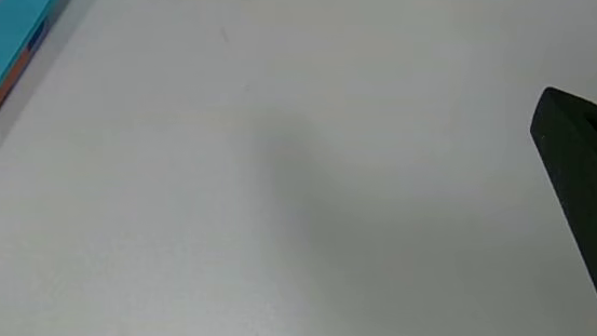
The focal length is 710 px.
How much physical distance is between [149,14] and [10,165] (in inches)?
3.07

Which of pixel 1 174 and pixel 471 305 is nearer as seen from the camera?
pixel 471 305

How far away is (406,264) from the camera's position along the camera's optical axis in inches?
9.16

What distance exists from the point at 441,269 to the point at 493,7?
90 millimetres

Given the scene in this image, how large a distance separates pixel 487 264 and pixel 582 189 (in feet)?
0.388

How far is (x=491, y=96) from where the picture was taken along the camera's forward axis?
9.43 inches

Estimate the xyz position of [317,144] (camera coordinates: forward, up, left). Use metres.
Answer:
(0.243, 0.008, -0.006)

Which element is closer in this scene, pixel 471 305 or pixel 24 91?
pixel 471 305

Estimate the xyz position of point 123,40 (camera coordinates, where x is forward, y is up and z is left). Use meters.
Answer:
(0.259, 0.048, 0.067)

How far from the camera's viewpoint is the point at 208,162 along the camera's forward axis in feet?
0.808

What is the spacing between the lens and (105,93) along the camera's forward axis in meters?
0.256

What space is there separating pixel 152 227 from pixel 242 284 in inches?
1.48

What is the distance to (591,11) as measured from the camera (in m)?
0.241

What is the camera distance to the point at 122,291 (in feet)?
0.793

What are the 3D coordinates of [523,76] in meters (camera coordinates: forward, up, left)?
(0.240, 0.030, -0.072)

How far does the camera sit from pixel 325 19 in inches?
9.88

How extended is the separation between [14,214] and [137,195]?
0.160 feet

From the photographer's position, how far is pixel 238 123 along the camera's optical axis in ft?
0.813

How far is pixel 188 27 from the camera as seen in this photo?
0.842 ft
